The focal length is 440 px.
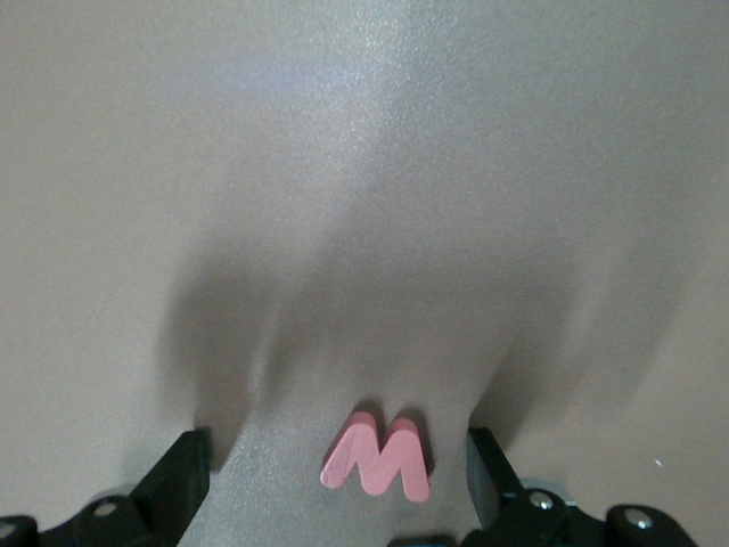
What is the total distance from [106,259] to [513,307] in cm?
13.1

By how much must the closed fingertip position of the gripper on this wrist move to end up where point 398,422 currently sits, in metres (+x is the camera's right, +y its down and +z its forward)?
(0.021, -0.012, -0.021)

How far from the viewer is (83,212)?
13.8 cm

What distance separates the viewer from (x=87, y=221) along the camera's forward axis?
0.455 ft

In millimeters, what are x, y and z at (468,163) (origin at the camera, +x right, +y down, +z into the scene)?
(31, -34, 134)

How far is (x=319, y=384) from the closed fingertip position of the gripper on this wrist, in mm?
31

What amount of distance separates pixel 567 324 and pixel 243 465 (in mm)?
117

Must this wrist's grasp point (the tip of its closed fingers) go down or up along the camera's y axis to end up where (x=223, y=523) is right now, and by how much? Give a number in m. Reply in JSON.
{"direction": "down", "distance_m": 0.026}

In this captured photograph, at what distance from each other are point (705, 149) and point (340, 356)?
0.129 metres

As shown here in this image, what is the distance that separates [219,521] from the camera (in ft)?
0.496

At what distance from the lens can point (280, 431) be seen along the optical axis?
14.7cm

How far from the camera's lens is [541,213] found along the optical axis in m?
0.136

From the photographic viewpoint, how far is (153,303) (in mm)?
142

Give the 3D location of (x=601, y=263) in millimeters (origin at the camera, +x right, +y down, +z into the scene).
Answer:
(74, -4, 138)

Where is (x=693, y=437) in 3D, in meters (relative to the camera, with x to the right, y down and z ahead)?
(0.108, 0.053, 0.144)

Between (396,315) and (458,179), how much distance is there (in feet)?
0.152

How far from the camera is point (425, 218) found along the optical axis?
0.449 feet

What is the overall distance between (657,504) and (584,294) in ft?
0.255

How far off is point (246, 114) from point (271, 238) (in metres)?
0.038

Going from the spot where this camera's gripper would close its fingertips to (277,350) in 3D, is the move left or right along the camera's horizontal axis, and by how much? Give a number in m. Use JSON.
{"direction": "left", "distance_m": 0.018}

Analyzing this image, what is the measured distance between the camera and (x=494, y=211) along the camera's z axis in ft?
0.447

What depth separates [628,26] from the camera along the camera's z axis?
0.129 m
